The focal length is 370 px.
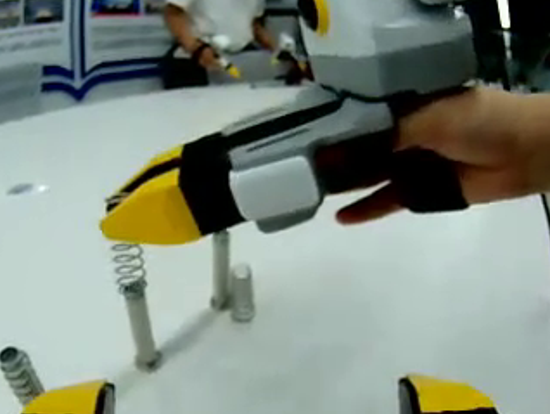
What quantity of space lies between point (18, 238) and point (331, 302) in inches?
12.11

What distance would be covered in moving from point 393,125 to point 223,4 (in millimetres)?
1540

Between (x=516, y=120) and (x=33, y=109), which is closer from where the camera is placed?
(x=516, y=120)

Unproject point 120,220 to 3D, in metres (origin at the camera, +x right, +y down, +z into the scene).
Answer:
(-0.066, 0.006, 0.147)

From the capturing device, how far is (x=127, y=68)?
2.239 m

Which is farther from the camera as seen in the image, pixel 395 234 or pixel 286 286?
pixel 395 234

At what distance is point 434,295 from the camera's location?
28.0 centimetres

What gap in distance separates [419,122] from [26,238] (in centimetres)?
35.9

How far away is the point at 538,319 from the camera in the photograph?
247 mm

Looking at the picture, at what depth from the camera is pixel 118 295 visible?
0.253m

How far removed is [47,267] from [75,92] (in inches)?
84.95

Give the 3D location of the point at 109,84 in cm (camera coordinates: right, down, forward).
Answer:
(-109.0, -82.7, 217.2)

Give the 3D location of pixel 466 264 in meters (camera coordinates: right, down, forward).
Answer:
(0.191, 0.056, 0.326)

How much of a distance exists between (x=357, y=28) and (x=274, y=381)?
0.612ft

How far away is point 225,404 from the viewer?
180 mm

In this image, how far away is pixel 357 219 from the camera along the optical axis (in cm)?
19.3

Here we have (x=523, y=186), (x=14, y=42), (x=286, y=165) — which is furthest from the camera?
(x=14, y=42)

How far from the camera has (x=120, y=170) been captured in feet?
1.612

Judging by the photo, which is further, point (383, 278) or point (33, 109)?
point (33, 109)

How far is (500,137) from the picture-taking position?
0.461ft

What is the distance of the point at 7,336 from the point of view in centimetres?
19.3

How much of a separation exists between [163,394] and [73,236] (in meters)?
0.210

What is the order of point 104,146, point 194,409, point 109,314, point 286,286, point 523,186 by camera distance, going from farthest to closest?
1. point 104,146
2. point 286,286
3. point 109,314
4. point 194,409
5. point 523,186
